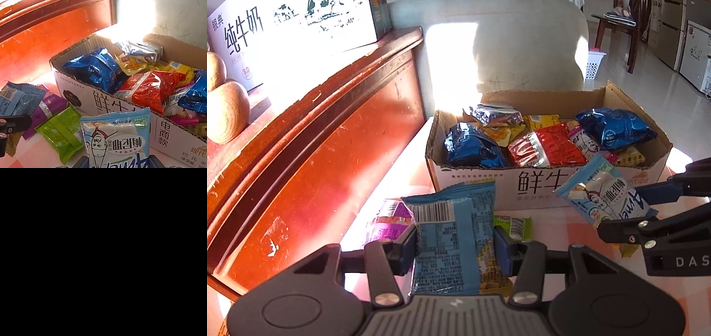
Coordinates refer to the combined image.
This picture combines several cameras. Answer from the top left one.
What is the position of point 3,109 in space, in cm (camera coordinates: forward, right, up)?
(18.6, -11.3, -2.5)

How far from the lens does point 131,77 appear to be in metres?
0.293

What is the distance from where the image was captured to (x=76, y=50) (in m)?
0.306

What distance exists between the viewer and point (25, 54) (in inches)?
13.83

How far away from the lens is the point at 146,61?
1.068ft

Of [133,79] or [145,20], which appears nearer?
[133,79]

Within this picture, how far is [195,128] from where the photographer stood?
7.81 inches

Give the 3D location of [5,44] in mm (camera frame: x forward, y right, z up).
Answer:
(312, -186, 80)

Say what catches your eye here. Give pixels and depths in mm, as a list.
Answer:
- purple packet (49, 105): 289 mm
- cardboard box (167, 137): 187 mm
- green packet (61, 132): 249 mm

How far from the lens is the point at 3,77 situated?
0.336 meters

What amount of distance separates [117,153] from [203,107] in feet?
0.360

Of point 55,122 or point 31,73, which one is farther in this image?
point 31,73

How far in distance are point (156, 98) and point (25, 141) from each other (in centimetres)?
20.4

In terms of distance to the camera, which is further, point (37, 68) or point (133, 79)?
point (37, 68)

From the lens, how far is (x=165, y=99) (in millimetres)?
227

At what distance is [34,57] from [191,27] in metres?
0.318

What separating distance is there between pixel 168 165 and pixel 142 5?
13.22 inches

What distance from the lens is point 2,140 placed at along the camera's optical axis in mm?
116
